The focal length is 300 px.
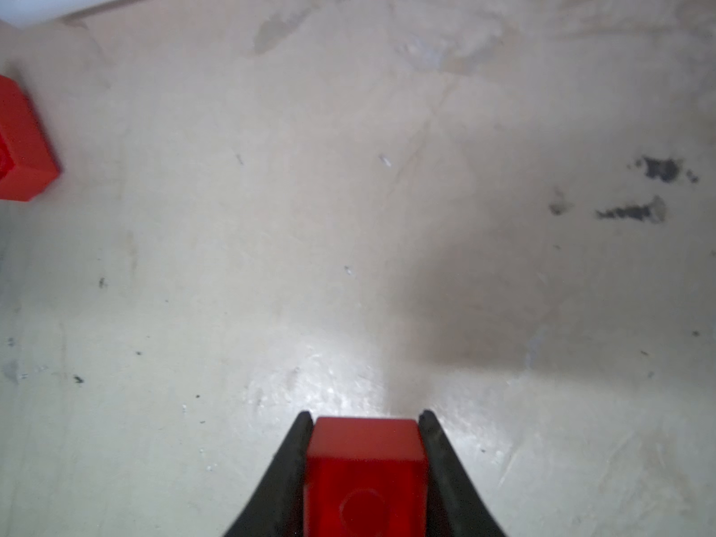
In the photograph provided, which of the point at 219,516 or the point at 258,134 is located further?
the point at 219,516

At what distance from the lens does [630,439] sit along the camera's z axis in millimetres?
126

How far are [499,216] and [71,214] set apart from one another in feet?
0.825

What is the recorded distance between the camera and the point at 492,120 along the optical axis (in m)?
0.131

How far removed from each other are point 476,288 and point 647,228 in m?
0.070

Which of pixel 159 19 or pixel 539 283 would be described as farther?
pixel 159 19

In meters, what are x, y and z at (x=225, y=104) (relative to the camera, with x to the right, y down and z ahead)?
(-0.071, -0.082, 0.162)

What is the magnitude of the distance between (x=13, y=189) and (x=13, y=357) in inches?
4.48

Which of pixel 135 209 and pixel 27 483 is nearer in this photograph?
pixel 135 209

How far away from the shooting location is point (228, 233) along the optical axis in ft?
0.549

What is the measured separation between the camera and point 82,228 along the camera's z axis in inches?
7.58

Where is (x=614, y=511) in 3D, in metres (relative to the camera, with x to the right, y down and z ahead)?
(0.112, 0.098, 0.129)

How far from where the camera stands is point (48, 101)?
192 millimetres

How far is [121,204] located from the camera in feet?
0.603

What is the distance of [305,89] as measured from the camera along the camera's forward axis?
0.151 metres

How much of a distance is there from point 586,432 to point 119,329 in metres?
0.257

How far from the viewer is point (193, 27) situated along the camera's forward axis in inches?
6.45

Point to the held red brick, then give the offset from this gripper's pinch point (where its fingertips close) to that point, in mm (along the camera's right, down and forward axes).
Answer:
[367, 469], offset (1, -7, -26)
